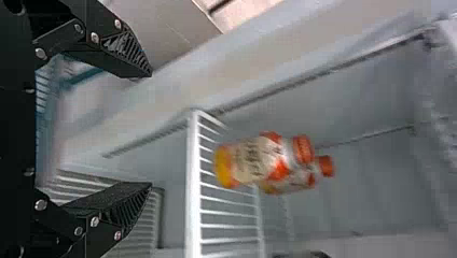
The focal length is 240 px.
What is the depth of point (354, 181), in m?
0.50
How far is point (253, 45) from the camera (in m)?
0.25
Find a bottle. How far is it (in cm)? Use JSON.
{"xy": [255, 159], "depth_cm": 29.3}
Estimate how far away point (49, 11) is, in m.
0.10
